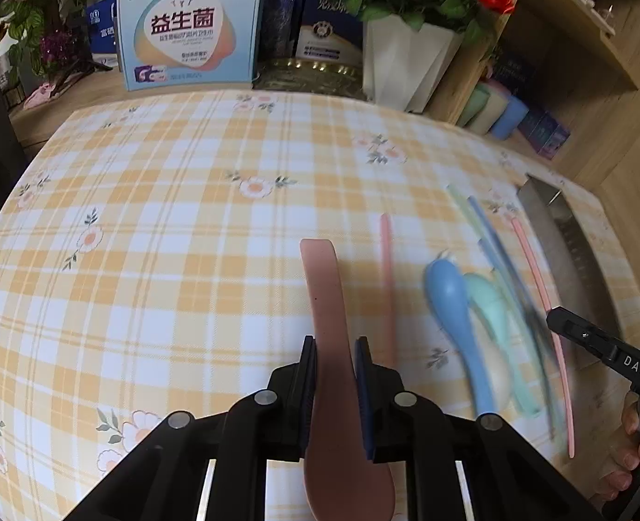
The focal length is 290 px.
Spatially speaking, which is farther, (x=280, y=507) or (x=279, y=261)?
(x=279, y=261)

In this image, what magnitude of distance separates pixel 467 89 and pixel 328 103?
23.3 cm

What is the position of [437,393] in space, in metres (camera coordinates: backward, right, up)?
(-0.179, 0.085, -0.096)

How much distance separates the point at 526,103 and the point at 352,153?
2.217ft

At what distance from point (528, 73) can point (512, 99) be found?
23.6cm

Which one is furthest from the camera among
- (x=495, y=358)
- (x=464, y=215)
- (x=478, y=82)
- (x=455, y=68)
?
(x=478, y=82)

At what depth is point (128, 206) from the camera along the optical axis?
0.222m

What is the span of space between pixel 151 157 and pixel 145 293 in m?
0.168

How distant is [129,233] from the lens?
0.208 m

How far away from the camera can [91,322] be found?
16.1cm

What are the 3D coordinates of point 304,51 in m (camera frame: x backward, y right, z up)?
(-0.539, -0.043, 0.489)

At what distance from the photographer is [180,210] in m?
0.229

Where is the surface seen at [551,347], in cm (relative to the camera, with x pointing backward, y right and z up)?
(-21.5, 24.0, -8.8)

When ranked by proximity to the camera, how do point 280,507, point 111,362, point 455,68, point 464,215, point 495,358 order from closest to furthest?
point 280,507 → point 111,362 → point 495,358 → point 464,215 → point 455,68

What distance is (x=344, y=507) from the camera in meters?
0.087

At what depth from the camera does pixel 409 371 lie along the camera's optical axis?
0.610 feet

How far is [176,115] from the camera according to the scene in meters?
0.313

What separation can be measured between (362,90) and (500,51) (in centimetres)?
37.8

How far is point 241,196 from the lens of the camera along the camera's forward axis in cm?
24.8

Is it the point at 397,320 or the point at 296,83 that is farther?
the point at 296,83

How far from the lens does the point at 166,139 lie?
282 millimetres

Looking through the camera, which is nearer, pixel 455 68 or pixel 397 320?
pixel 397 320

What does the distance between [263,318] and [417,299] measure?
0.400ft
